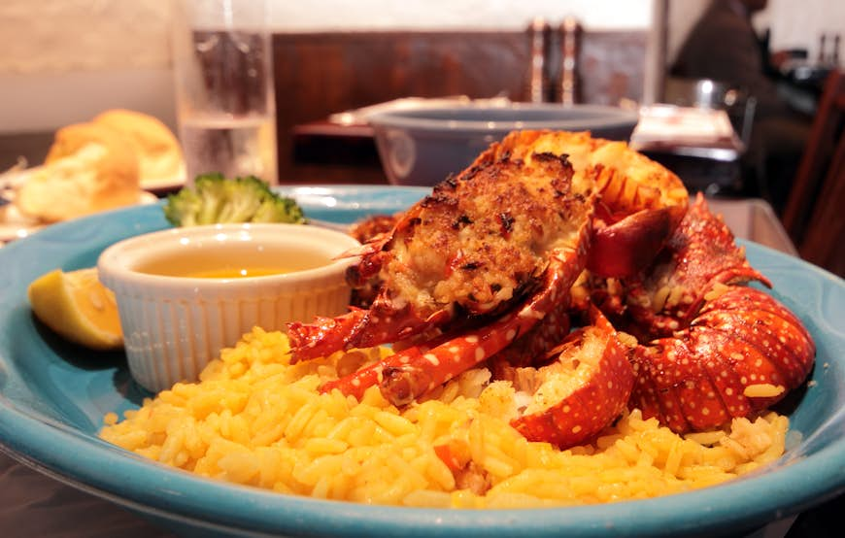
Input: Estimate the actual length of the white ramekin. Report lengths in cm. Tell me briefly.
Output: I make the white ramekin about 7.9 centimetres.
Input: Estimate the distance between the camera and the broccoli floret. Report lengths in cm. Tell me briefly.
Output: Depth: 44.1 centimetres.
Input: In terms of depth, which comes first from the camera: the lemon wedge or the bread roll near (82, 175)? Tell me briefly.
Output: The lemon wedge is nearer the lens.
